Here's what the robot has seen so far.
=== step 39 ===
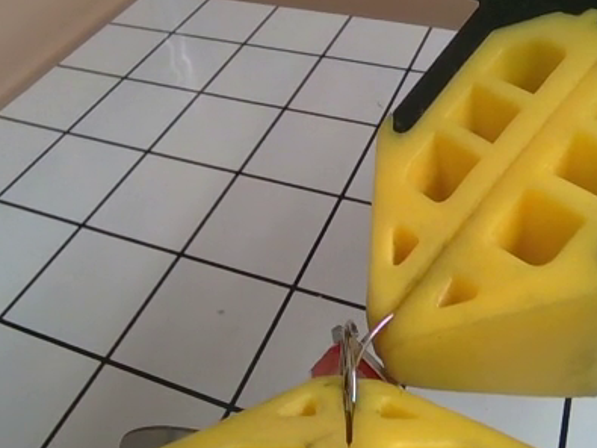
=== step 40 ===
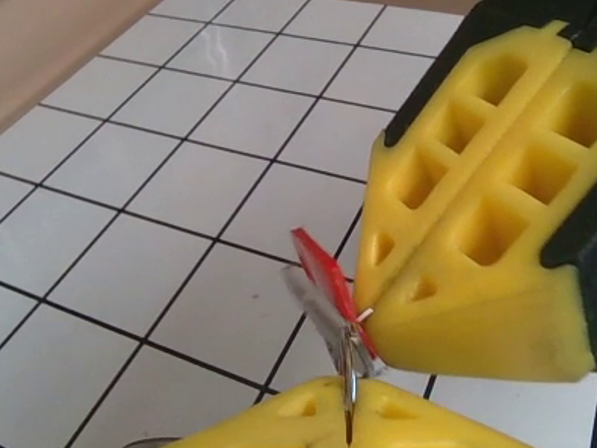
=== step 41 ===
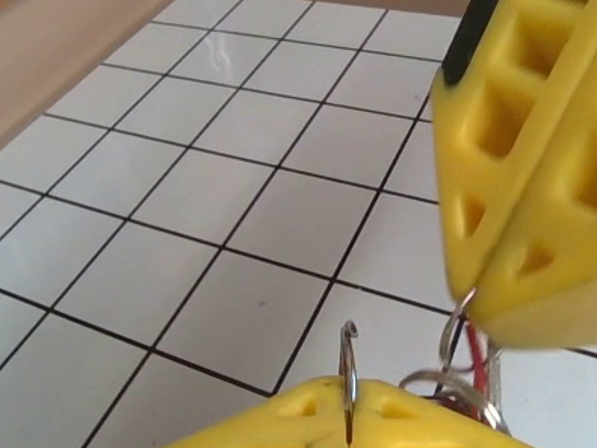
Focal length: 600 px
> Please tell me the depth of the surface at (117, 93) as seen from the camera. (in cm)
67.7 cm
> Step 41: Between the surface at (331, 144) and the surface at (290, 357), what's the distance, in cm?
22.3 cm
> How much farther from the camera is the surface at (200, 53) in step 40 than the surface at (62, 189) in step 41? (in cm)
11.6 cm
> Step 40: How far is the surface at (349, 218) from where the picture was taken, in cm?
49.0 cm
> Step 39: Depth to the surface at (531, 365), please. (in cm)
9.3 cm
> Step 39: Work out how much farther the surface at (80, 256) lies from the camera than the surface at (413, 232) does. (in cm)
40.4 cm
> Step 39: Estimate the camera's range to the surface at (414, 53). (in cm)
64.8 cm
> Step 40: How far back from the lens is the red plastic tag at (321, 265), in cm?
13.0 cm
